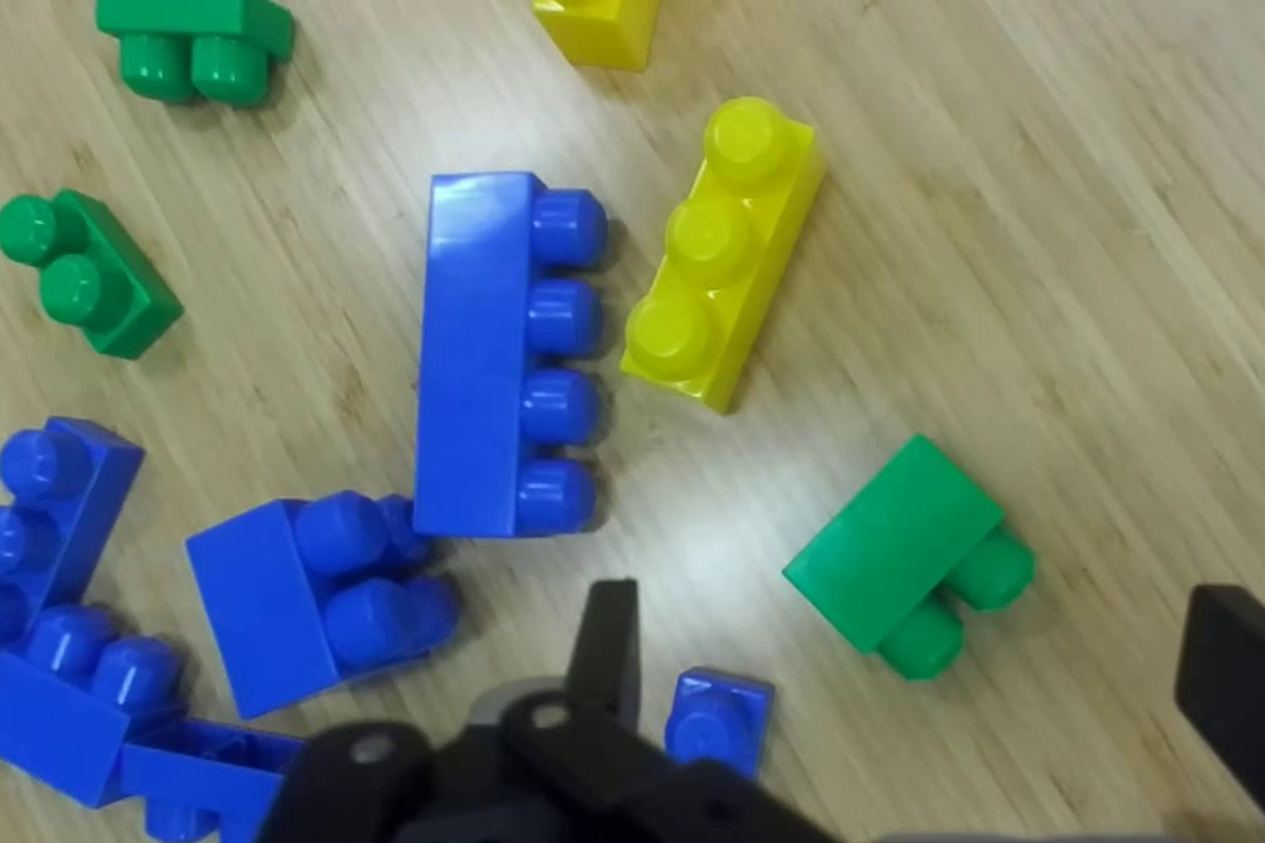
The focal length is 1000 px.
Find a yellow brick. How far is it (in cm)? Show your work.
Location: (724, 253)
Endpoints: (669, 389), (781, 114)
Size in pixels = sqrt((781 - 669)^2 + (389 - 114)^2) = 297 px
Actual size: about 9.1 cm
Depth = focal length * actual size / size in pixels = 1000 * 9.1 / 297 = 30.6 cm
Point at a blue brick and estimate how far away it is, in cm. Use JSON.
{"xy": [717, 723], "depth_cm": 32.3}
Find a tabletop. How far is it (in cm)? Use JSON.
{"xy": [1223, 273], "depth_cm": 33.0}
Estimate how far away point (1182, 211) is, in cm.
33.2
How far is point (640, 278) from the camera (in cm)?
36.8
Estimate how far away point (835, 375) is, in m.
0.35
